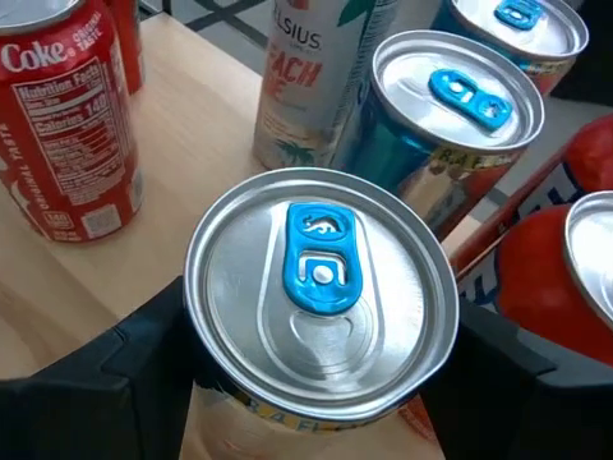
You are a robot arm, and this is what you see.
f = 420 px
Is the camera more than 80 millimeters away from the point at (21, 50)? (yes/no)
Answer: Yes
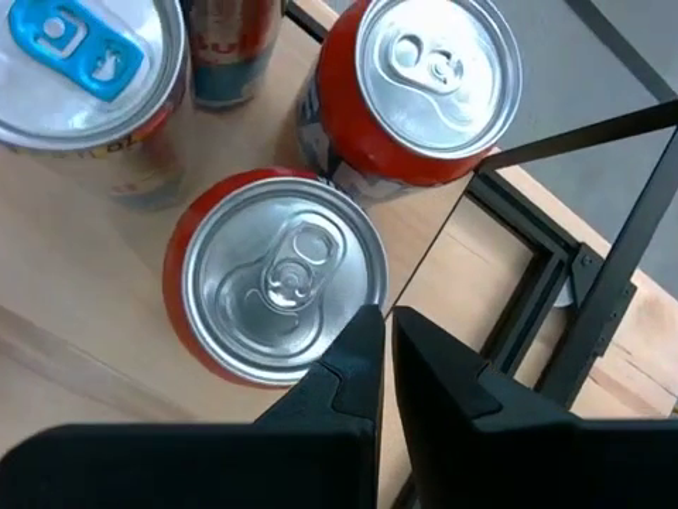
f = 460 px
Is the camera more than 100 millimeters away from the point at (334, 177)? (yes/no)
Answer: Yes
